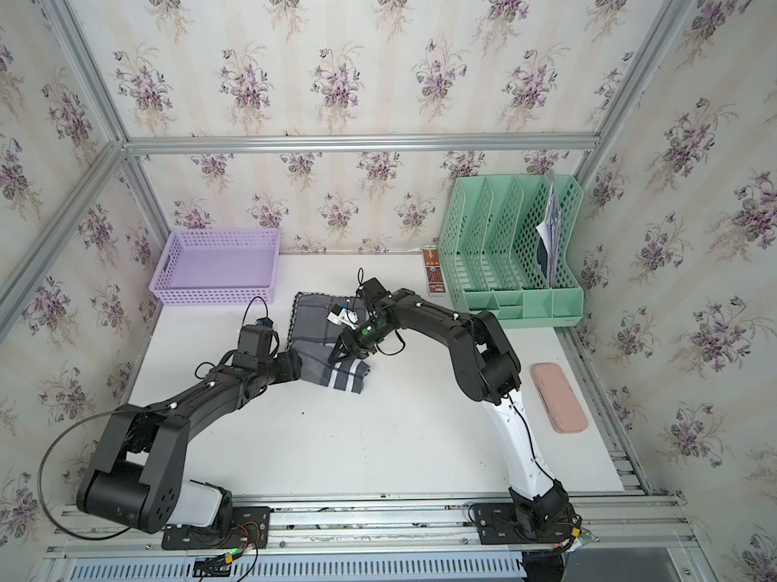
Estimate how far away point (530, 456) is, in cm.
64.0
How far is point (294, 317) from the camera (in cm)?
106.9
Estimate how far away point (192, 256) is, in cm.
122.7
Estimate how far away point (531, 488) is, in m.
0.644
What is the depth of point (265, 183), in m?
1.080
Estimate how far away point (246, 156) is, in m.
1.021
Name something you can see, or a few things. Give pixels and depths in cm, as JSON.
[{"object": "white papers in organizer", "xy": [548, 230], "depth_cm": 93.1}, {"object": "pink flat case", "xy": [567, 415], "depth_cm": 87.4}, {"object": "purple perforated plastic basket", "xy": [193, 262], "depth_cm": 122.3}, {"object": "green plastic file organizer", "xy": [509, 245], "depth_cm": 109.7}]
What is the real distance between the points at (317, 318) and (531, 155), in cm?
73.0
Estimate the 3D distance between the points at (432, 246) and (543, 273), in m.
0.347
